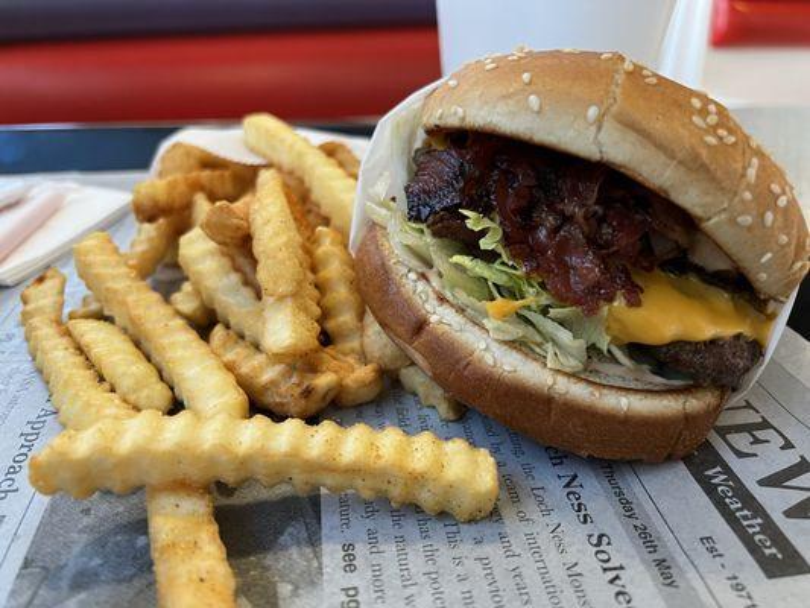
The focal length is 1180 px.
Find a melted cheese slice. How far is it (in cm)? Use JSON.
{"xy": [684, 313], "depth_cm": 29.4}
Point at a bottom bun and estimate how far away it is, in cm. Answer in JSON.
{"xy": [526, 373], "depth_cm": 30.0}
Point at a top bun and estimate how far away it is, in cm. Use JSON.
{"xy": [642, 145], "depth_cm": 27.7}
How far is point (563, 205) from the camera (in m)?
0.294
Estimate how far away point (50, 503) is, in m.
0.289
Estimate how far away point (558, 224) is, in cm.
29.5
